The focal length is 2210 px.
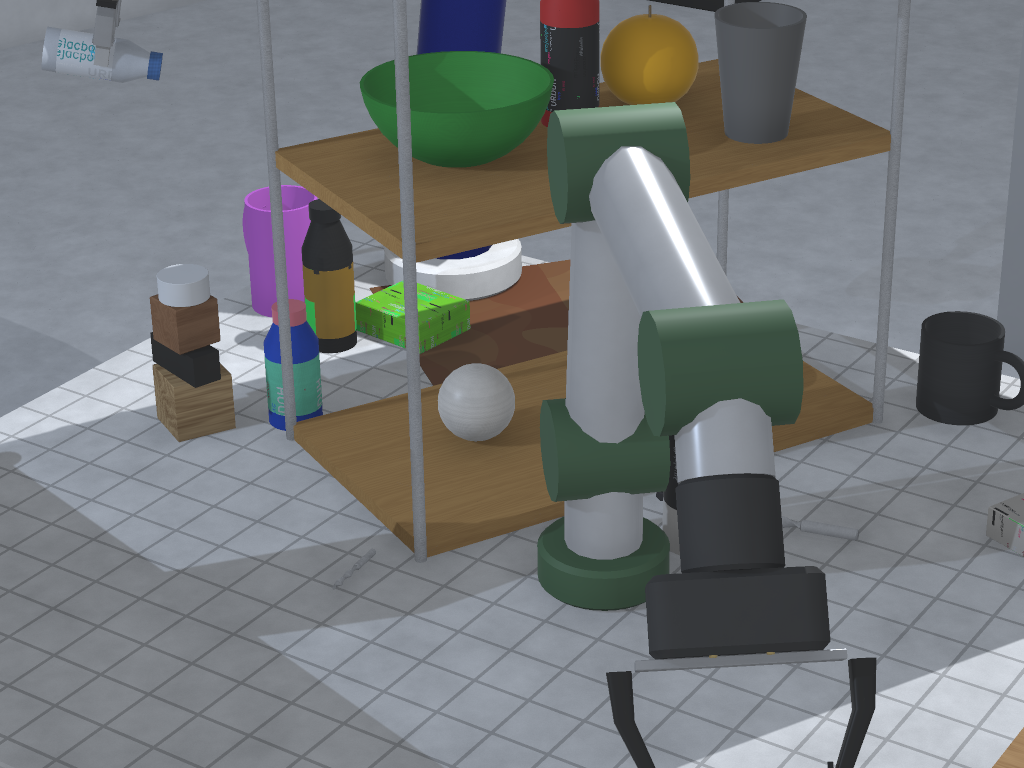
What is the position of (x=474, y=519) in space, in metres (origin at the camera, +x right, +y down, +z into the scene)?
(-0.030, 0.109, 1.781)

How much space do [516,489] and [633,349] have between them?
27.3cm

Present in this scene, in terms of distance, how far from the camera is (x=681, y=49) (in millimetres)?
1861

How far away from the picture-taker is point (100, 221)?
4123 millimetres

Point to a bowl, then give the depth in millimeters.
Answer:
(461, 92), 1855 millimeters

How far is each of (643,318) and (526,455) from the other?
1.750 feet

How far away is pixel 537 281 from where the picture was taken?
224.2 cm

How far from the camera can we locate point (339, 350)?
2.10m

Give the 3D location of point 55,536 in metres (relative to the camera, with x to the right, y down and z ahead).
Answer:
(-0.372, 0.124, 1.796)

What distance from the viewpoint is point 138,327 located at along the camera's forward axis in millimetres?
3696

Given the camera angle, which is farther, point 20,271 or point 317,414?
point 20,271

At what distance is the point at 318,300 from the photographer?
2076mm

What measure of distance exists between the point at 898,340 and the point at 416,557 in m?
2.00

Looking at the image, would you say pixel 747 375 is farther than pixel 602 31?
No

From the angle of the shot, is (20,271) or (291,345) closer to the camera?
(291,345)

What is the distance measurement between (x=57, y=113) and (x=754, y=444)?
358.1 cm

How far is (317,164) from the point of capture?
179.1 centimetres

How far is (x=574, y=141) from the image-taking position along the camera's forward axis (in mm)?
1487
